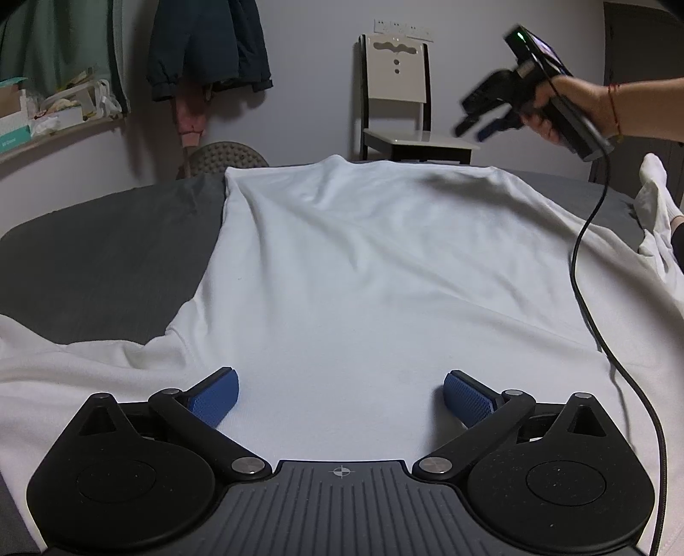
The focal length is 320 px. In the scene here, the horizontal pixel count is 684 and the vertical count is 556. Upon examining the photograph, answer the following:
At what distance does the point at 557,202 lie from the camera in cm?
37.5

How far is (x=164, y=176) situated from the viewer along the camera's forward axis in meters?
1.317

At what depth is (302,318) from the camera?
6.61 inches

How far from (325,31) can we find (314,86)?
0.989ft

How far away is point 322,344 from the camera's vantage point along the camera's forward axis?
15.4 centimetres

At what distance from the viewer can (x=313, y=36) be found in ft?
3.738

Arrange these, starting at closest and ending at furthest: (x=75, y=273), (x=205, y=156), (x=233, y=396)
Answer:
(x=233, y=396) < (x=75, y=273) < (x=205, y=156)

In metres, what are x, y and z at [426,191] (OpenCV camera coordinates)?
(0.104, -0.124, 0.346)

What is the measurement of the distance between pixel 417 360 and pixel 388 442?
4.5cm

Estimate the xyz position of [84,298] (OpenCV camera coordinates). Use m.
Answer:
(-0.197, -0.001, 0.195)

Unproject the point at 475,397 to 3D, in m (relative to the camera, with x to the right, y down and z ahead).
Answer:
(0.050, 0.035, 0.105)

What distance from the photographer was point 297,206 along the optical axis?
0.297m

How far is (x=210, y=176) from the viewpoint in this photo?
412mm

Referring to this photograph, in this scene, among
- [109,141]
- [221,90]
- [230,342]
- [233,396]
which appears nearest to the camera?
[233,396]

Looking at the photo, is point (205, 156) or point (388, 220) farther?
point (205, 156)

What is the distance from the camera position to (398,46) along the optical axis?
119.5 centimetres

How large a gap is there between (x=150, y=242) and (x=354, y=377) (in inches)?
9.28

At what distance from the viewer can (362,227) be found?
259 mm

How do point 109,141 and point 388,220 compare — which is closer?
point 388,220

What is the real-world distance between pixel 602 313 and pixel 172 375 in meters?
0.278

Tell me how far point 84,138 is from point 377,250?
3.238 ft

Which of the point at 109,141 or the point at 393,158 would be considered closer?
the point at 109,141

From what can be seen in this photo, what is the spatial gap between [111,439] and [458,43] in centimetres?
197.1
